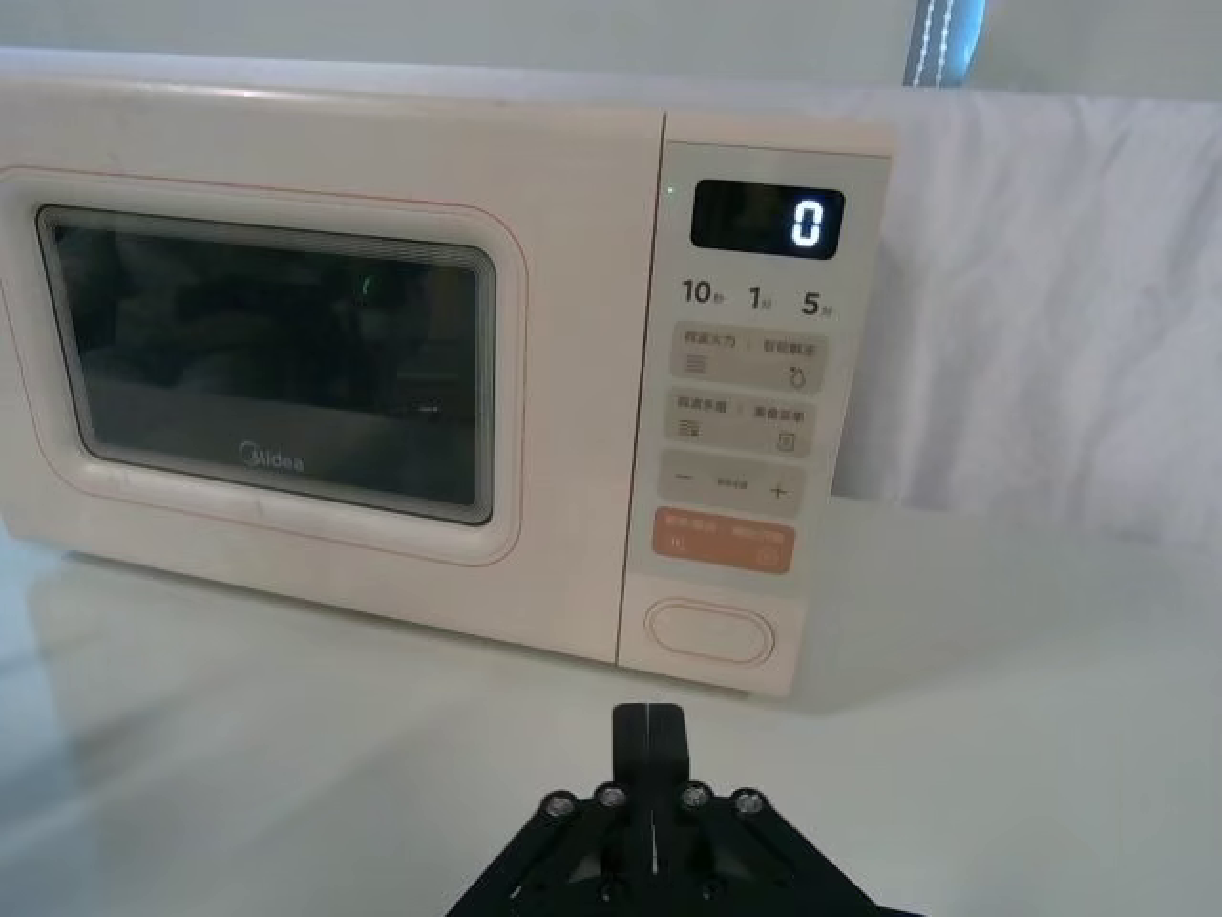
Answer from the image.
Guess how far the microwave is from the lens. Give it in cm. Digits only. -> 31.8
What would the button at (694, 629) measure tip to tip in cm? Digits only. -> 5.6
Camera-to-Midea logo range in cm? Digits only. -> 36.4
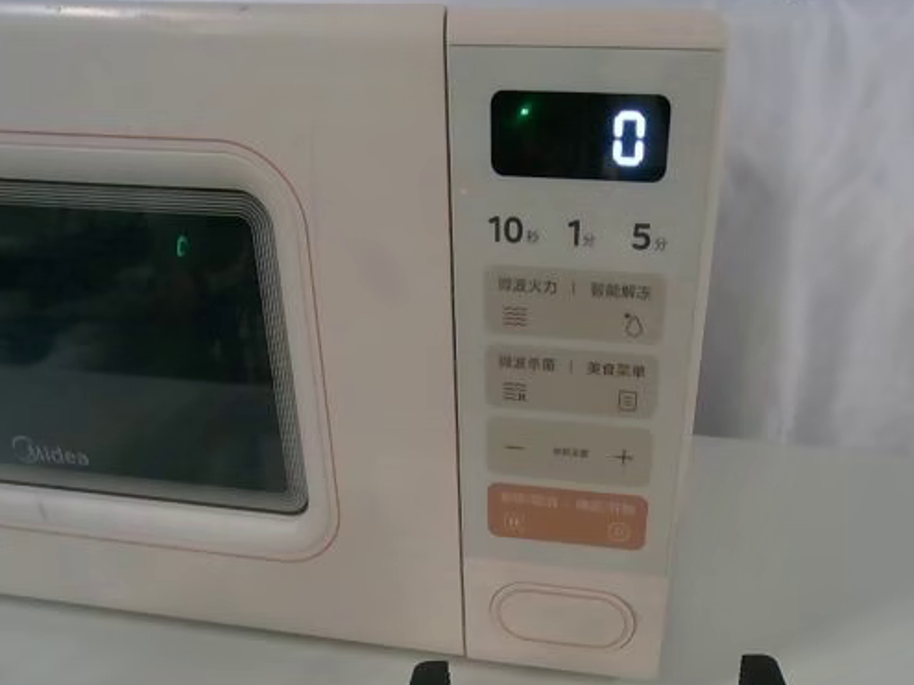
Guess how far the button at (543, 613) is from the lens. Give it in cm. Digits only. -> 28.9
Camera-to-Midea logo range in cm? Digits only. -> 30.1
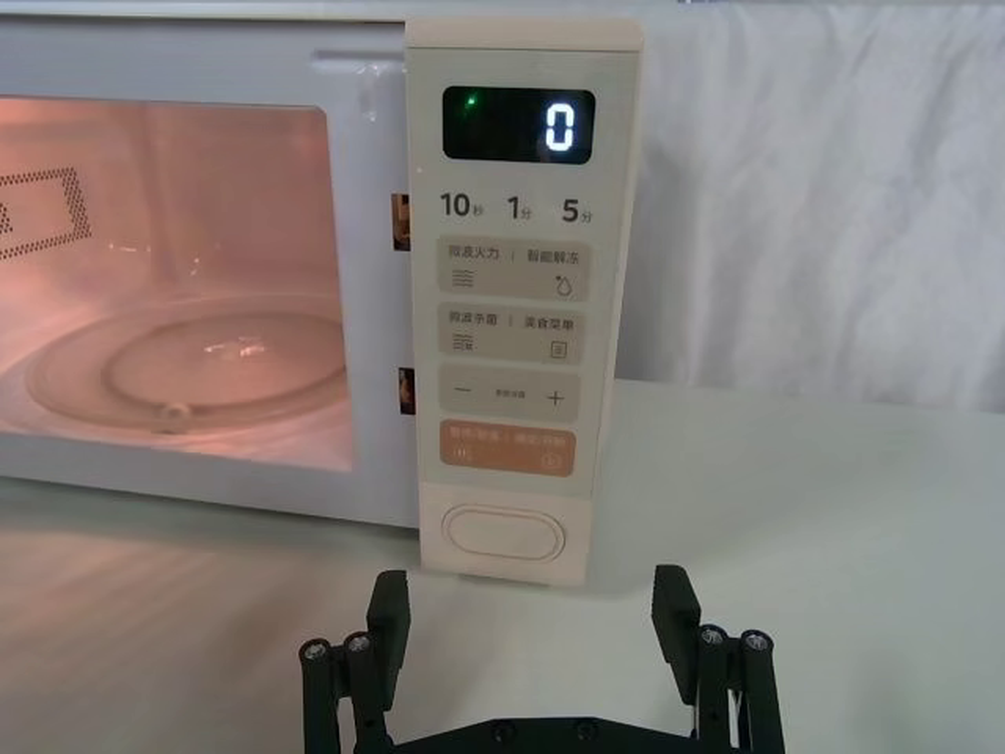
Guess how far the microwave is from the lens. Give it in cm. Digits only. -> 57.1
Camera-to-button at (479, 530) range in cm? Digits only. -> 28.9
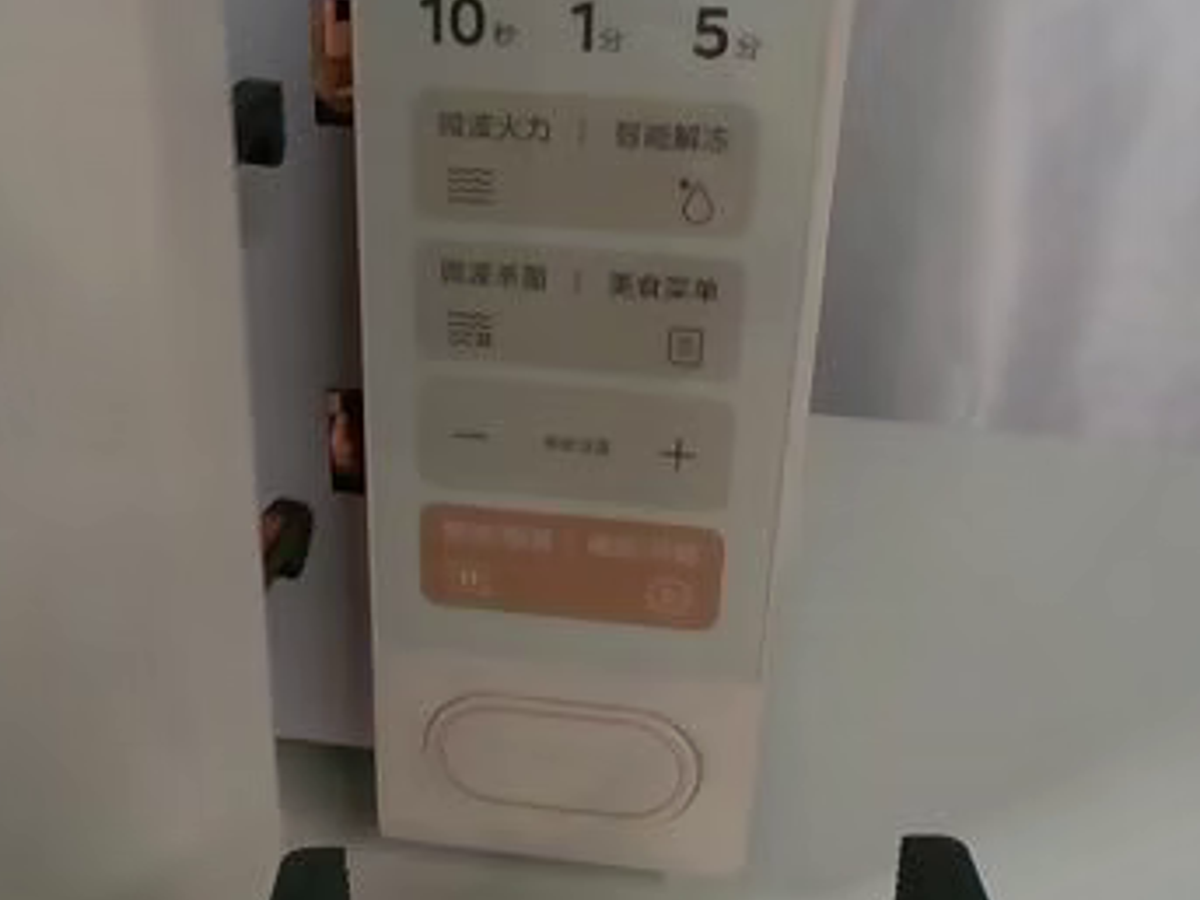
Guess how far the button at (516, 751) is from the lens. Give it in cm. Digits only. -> 28.8
